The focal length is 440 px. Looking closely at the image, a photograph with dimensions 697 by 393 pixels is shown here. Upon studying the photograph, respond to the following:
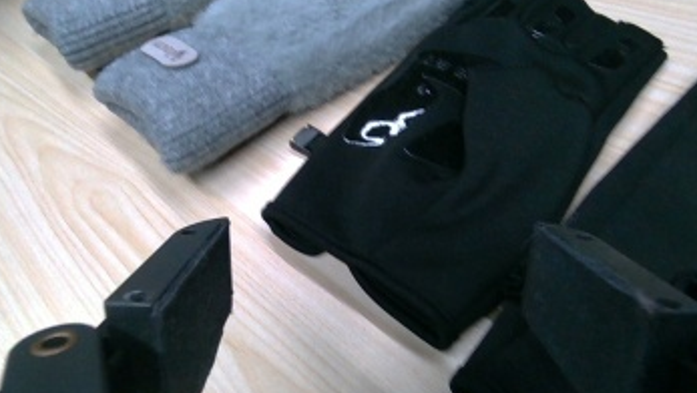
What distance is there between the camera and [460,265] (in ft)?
0.447

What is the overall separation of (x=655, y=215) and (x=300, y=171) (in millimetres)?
123

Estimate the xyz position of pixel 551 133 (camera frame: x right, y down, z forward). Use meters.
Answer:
(0.075, -0.023, 0.165)

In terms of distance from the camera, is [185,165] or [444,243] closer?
[444,243]

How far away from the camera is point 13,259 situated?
17.5 centimetres

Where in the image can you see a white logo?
(382, 127)

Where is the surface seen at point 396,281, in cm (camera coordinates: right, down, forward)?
(1.5, 2.7, 13.5)

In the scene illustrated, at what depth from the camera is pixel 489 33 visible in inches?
8.32

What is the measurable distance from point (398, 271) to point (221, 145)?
3.63 inches

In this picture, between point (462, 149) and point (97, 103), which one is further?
point (97, 103)

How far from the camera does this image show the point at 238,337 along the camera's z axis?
14.5cm

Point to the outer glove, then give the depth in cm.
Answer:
(681, 221), 14.0 cm

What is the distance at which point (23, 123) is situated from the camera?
0.230 meters

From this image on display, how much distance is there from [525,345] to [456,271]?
2.8cm

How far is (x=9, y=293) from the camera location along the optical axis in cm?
16.5

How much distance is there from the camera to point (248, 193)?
0.184 metres

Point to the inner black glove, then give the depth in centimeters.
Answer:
[471,161], 16.1 centimeters

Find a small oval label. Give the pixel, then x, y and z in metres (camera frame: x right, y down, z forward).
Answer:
(169, 53), at (-0.080, -0.064, 0.194)

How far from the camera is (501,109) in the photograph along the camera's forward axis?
0.574 ft

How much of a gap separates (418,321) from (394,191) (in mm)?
48

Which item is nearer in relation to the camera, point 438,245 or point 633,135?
point 438,245
